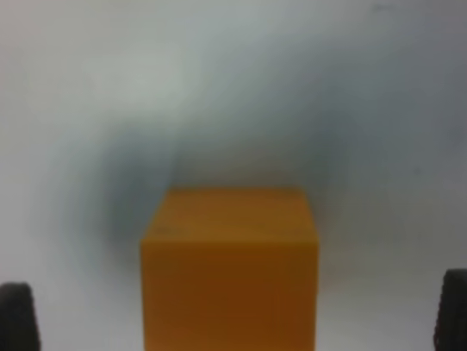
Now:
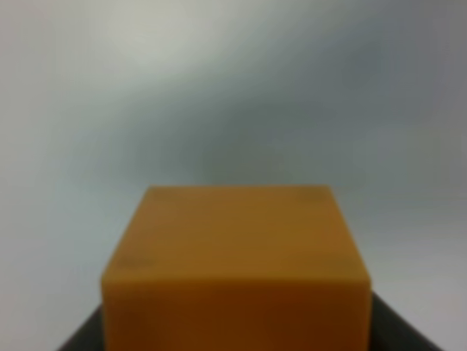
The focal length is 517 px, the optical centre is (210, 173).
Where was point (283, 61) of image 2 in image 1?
[102, 166]
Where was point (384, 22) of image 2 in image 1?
[193, 138]
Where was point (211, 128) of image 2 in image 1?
[35, 224]
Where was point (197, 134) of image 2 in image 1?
[22, 229]
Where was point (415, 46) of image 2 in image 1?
[221, 161]
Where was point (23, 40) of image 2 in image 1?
out of view
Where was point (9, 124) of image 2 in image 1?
out of view
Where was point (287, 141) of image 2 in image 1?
[109, 241]
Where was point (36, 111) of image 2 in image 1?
out of view
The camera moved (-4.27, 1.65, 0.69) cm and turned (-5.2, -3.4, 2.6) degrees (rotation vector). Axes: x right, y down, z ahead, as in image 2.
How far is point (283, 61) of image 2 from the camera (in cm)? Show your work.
Match in image 1: (102, 166)
Lens distortion: small
With the camera's turn undone = (102, 166) rotated by (5.2, 3.4, -2.6) degrees = (132, 123)
Parallax in x = 132 - 283 = -151 px
Pixels from centre = 132 - 210 = -78 px
Depth = (focal length · move right - pixels from centre · move ahead) / parallax = (517 · (-4.27) - (-78) · 0.69) / (-151) = (-2207.59 - (-53.82)) / (-151) = -2153.77 / (-151) = 14.3 cm
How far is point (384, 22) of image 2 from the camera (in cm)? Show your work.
Match in image 1: (193, 138)
Lens distortion: small
With the camera's turn undone = (193, 138) rotated by (5.2, 3.4, -2.6) degrees = (221, 91)
Parallax in x = 221 - 384 = -163 px
Pixels from centre = 221 - 210 = 11 px
Depth = (focal length · move right - pixels from centre · move ahead) / parallax = (517 · (-4.27) - 11 · 0.69) / (-163) = (-2207.59 - 7.59) / (-163) = -2215.18 / (-163) = 13.6 cm
